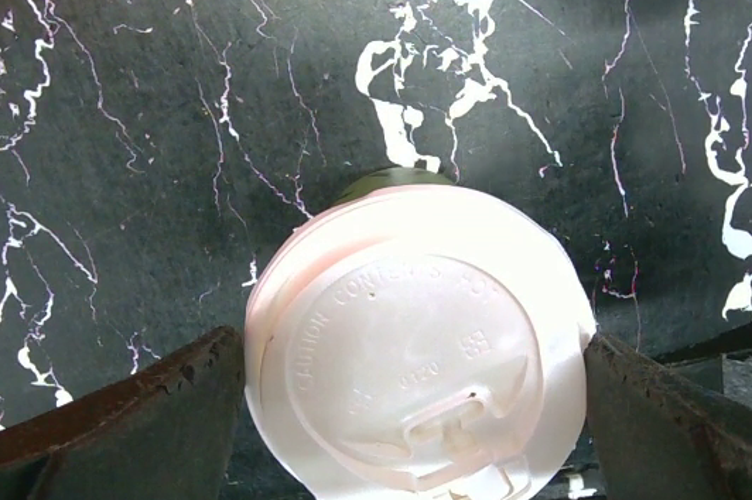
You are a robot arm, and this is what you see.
Prompt: Estimate the straight-line distance from the gripper tips to the round white plastic lid at [421, 322].
Response: 1.2 cm

